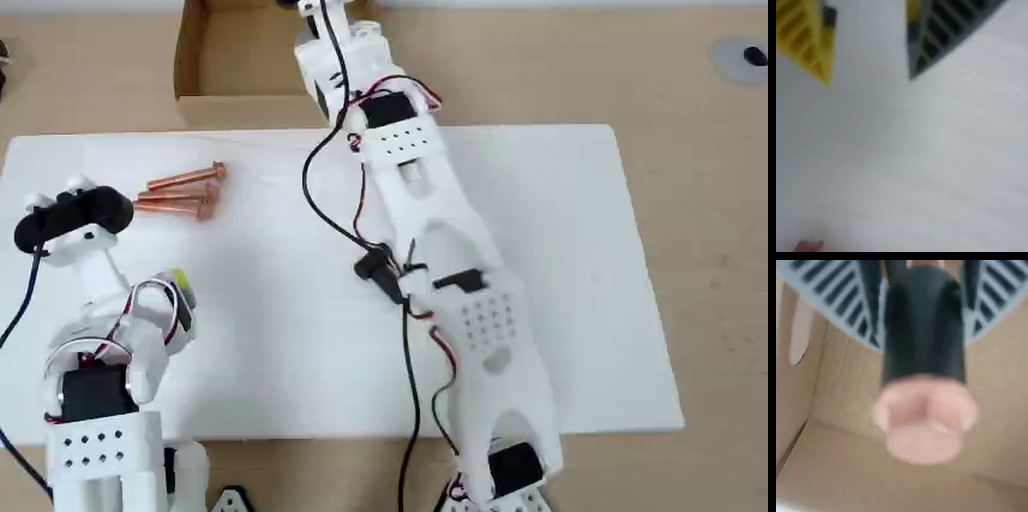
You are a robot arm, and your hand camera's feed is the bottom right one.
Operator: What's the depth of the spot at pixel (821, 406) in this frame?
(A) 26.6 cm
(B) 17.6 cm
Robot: (A) 26.6 cm
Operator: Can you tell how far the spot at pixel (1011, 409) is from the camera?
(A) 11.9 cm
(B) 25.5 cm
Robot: (B) 25.5 cm
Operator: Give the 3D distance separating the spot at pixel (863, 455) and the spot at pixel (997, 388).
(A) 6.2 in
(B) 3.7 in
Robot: (A) 6.2 in
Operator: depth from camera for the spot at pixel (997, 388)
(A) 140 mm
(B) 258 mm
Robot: (B) 258 mm
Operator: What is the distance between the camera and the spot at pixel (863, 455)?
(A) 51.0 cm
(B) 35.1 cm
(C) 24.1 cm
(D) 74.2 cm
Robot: (C) 24.1 cm
